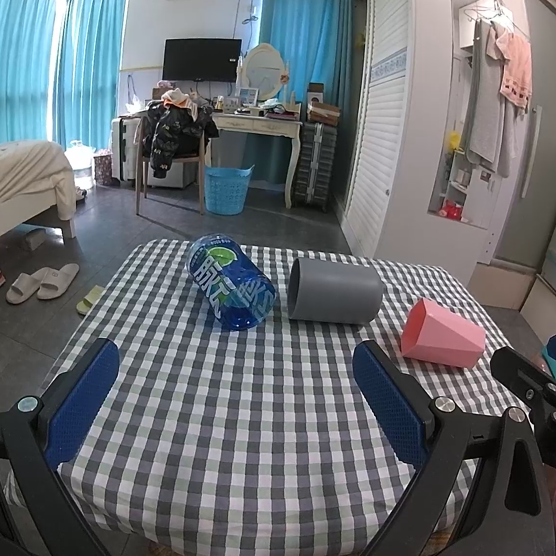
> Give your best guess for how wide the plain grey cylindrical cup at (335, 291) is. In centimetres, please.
About 7.0 centimetres
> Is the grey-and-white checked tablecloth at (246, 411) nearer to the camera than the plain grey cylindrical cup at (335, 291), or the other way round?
The grey-and-white checked tablecloth
